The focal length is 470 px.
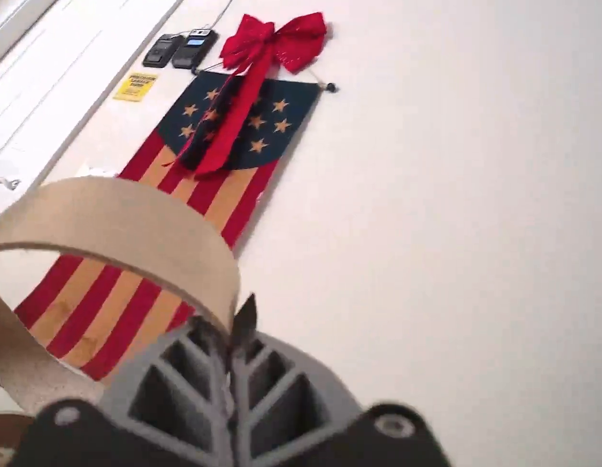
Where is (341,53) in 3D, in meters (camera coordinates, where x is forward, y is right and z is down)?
(1.020, 0.096, -0.396)

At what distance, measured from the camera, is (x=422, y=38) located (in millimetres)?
990

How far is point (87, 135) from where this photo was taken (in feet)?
3.57

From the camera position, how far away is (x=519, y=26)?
942 millimetres

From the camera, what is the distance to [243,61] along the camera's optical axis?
106.2 centimetres

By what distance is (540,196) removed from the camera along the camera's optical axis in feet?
2.45

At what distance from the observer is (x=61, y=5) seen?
5.608 ft

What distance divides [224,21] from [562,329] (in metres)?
1.05

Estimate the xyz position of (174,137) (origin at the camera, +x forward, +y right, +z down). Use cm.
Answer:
(99.7, -27.5, -21.2)

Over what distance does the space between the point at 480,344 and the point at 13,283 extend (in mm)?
871

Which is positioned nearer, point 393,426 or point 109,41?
point 393,426

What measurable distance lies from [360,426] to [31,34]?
2.05 metres

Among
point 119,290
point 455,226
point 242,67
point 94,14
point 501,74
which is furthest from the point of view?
point 94,14

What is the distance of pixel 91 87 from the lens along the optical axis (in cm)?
131.4

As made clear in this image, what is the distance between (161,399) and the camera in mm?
96

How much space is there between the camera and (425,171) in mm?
818

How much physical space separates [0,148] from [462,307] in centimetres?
135.0

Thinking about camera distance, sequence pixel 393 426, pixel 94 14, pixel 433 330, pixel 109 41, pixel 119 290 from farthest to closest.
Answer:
pixel 94 14, pixel 109 41, pixel 119 290, pixel 433 330, pixel 393 426

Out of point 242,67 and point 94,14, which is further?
point 94,14

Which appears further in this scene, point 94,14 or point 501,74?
point 94,14

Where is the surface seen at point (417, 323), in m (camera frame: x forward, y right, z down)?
(0.692, 0.168, 0.129)

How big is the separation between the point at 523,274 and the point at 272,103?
584mm

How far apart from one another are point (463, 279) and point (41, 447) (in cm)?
69.9
